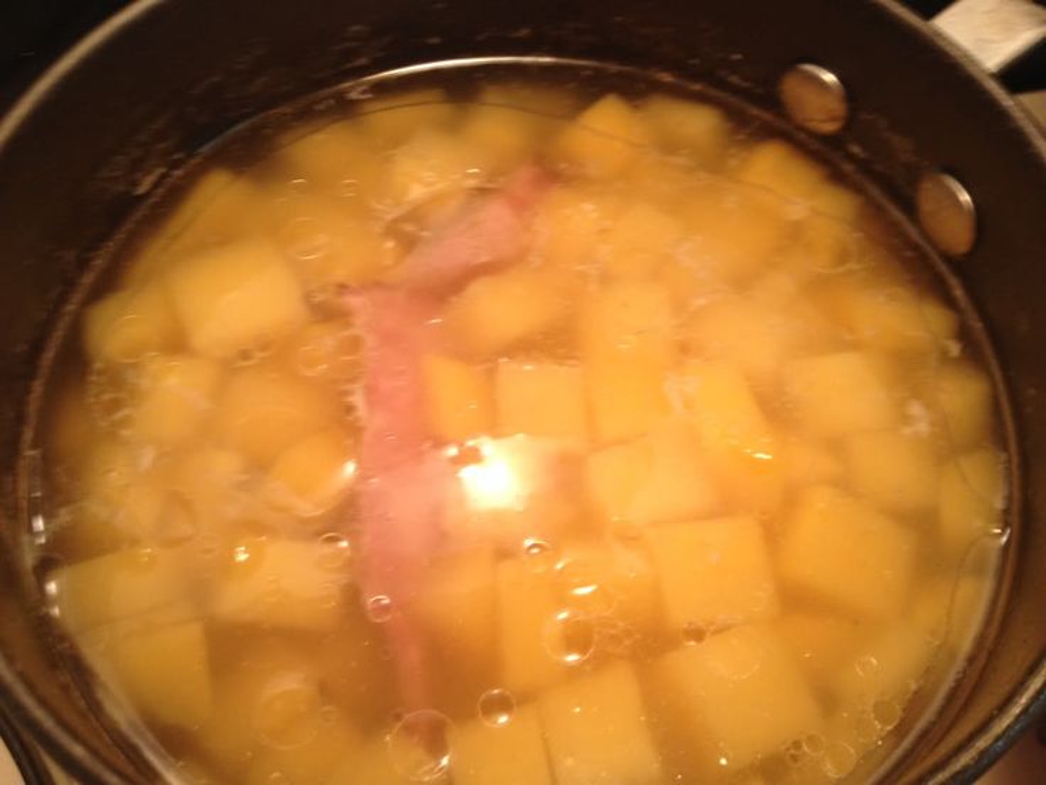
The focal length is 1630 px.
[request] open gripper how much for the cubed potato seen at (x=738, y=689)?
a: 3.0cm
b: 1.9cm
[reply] a
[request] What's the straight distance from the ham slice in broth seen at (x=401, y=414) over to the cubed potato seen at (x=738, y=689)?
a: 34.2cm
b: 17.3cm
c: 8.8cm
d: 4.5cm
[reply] c
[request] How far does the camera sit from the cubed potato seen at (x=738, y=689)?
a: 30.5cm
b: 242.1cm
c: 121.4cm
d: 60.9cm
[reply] a
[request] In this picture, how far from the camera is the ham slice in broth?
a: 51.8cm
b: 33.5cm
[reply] b
